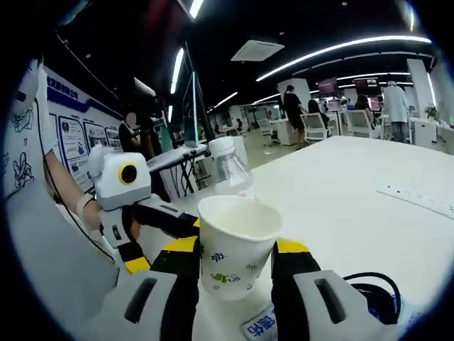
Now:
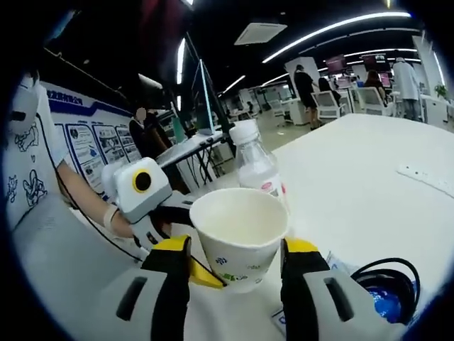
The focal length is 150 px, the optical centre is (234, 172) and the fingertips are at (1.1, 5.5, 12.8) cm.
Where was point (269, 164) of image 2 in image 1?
[245, 177]
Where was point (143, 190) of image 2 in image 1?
[127, 182]
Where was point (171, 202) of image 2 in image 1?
[149, 203]
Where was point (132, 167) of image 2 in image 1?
[122, 157]
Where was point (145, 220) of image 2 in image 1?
[116, 212]
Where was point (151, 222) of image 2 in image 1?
[121, 216]
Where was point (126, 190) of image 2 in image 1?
[111, 176]
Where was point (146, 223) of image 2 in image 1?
[116, 215]
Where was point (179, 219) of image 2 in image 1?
[152, 222]
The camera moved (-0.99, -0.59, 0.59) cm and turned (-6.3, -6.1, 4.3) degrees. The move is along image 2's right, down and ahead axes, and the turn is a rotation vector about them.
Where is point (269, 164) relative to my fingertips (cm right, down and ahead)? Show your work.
Same point in image 1: (245, 177)
Lens distortion: small
With the camera's turn undone = (245, 177) rotated by (6.3, 6.1, -4.3) degrees = (261, 159)
Disparity in x = 261 - 269 = -8 px, too small to triangulate
Depth ~ 17.3 cm
Right of the camera ~ 4.2 cm
Down from the camera ~ -1.0 cm
From the fingertips = (right, down, depth) - fingertips = (4.2, -1.0, 17.3) - (1.1, 5.5, 12.8) = (3.1, -6.5, 4.5) cm
If I closed now, would that point be between the fingertips? no
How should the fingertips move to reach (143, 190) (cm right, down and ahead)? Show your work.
Same point in image 1: (127, 182)
Lens distortion: too large to triangulate
Depth ~ 15.2 cm
Right of the camera ~ -10.7 cm
Down from the camera ~ 2.0 cm
From the fingertips = (right, down, depth) - fingertips = (-10.7, 2.0, 15.2) - (1.1, 5.5, 12.8) = (-11.8, -3.5, 2.4) cm
If I closed now, would that point be between the fingertips? no
